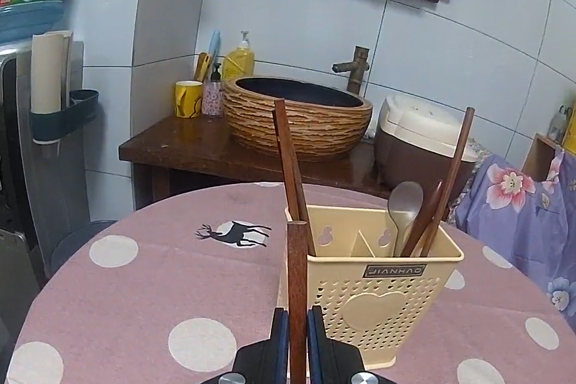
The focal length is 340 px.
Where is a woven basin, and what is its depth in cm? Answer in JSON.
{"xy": [329, 121], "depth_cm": 69.5}
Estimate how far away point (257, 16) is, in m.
0.926
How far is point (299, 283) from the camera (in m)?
0.109
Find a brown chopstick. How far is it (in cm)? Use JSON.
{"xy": [468, 114], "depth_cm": 27.0}
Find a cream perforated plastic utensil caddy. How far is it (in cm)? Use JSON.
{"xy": [371, 294], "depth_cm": 25.4}
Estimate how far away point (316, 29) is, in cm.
93.9
